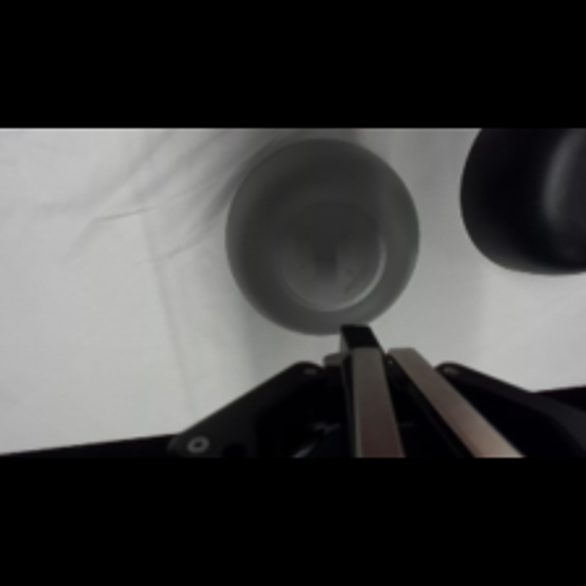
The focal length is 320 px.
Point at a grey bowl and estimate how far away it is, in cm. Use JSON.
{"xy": [323, 236], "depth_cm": 23.0}
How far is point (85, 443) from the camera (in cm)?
35.9
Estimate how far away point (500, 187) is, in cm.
26.4
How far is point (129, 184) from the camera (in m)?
0.274
